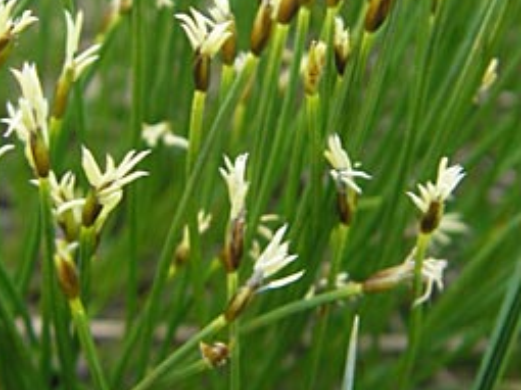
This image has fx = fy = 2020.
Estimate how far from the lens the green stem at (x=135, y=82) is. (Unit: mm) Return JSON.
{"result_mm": 263}

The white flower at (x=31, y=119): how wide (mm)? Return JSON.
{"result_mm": 5}

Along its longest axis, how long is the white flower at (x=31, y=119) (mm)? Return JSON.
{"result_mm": 13}

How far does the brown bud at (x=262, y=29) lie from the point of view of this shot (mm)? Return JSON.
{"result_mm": 246}

